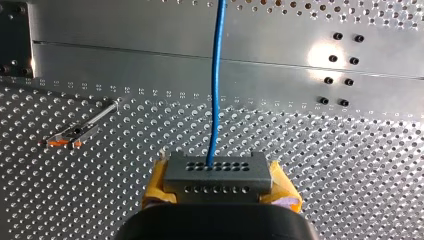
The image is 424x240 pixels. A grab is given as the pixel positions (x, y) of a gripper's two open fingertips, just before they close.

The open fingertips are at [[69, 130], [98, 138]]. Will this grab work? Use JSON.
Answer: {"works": false, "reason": "finger_hits_object"}

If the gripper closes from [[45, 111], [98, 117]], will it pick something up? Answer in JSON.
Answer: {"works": false, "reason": "misses"}

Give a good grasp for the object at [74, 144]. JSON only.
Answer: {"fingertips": [[46, 131], [98, 137]]}

